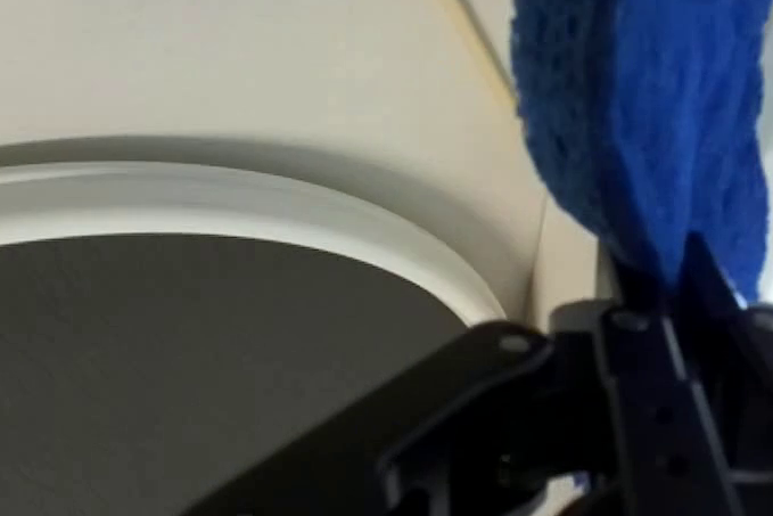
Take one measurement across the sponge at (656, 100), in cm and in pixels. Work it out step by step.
Real span ≈ 4.6 cm
Edges: (514, 84), (759, 112)
Span in the image = √((759 − 514)² + (112 − 84)²) = 247 px
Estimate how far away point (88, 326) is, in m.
0.314
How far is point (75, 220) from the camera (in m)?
0.273
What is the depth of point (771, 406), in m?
0.108
